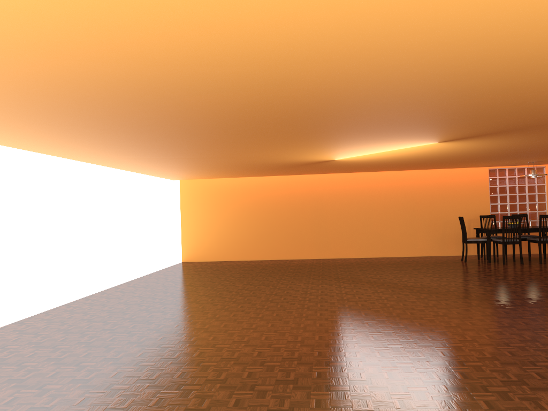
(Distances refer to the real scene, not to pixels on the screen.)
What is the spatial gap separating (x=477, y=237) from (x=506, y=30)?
24.0 feet

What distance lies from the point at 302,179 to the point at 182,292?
449 cm

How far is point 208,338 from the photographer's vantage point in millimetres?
3779

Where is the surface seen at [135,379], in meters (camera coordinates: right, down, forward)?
(-0.84, 1.06, 2.89)

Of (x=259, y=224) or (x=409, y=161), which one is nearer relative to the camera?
(x=409, y=161)

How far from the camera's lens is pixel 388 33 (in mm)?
1984

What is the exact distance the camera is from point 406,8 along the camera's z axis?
5.70 feet

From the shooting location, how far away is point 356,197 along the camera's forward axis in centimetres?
971

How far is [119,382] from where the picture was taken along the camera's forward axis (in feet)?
9.28

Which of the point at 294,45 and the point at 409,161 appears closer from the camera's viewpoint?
the point at 294,45

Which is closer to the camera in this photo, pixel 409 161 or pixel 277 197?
pixel 409 161

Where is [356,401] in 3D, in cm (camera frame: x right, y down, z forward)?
(42, 101, 243)

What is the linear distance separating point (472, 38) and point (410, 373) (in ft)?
6.19

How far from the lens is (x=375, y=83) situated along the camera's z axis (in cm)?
275

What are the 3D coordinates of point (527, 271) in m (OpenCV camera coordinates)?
(3.72, 0.96, 6.97)

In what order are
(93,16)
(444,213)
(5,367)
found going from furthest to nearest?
(444,213) → (5,367) → (93,16)

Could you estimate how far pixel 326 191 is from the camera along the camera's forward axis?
32.1ft

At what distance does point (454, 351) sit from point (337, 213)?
6.59 metres

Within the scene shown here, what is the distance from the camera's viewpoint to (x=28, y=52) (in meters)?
2.06

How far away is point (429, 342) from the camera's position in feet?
11.3

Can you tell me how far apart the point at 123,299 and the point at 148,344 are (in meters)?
2.23

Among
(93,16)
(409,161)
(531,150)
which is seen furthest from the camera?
(409,161)

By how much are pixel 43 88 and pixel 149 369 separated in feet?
5.97
